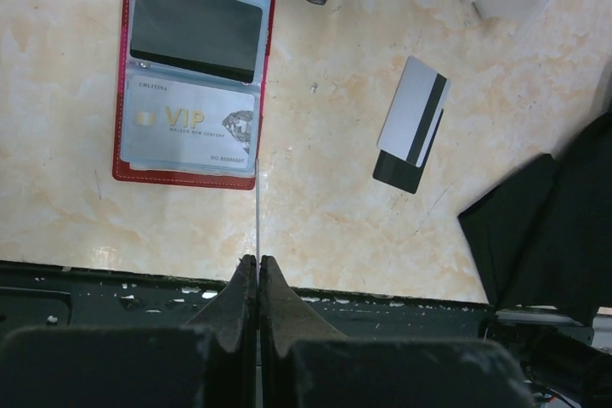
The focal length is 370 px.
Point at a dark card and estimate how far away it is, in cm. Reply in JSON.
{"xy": [197, 34], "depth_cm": 24.7}
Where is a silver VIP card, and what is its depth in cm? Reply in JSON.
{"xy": [193, 127], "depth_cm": 25.8}
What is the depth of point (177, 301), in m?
0.285
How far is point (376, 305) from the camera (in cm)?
35.2
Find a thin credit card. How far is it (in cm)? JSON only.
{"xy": [257, 217], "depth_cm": 29.1}
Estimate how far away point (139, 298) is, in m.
0.273
